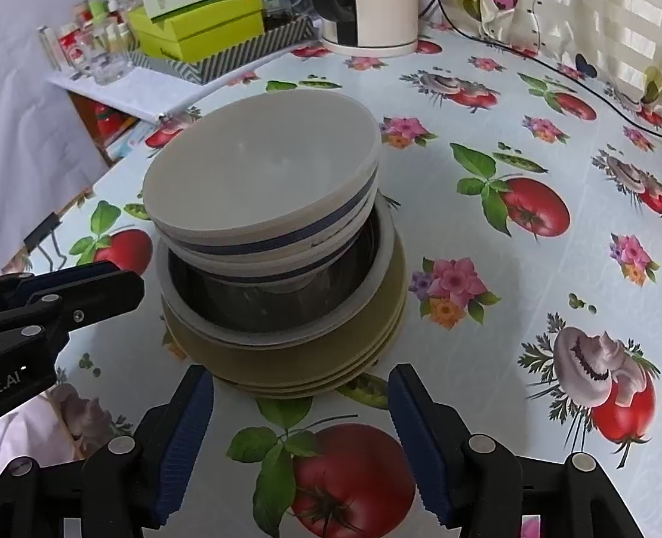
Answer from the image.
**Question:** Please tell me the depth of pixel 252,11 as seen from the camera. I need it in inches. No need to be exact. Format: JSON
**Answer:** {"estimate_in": 18}

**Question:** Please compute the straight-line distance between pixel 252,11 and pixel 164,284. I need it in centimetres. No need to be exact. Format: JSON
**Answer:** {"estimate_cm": 48}

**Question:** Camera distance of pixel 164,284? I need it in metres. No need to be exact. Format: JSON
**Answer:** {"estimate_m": 0.18}

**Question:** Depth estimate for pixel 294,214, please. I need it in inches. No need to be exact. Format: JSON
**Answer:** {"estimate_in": 5}

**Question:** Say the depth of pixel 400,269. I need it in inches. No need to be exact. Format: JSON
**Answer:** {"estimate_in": 8}

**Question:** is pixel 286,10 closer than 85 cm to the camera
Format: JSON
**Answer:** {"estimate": true}

